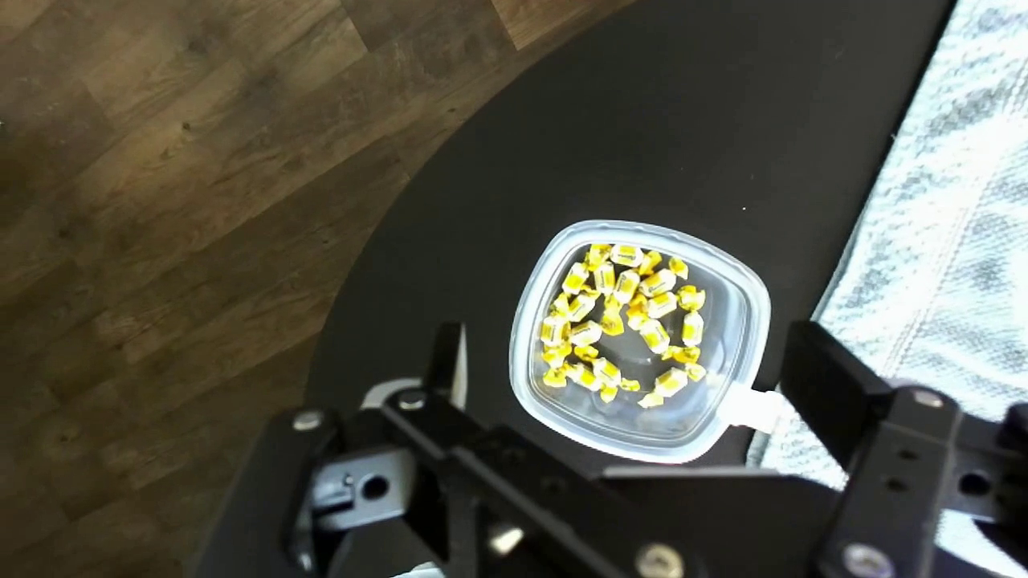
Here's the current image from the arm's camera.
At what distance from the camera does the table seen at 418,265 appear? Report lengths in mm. Approximately 501 mm.
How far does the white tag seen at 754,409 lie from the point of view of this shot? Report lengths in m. 0.469 m, roughly.
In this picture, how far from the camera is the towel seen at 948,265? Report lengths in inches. Depth: 16.4 in.
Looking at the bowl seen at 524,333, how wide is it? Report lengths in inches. Roughly 7.1 in.
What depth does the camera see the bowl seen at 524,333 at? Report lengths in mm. Approximately 437 mm.
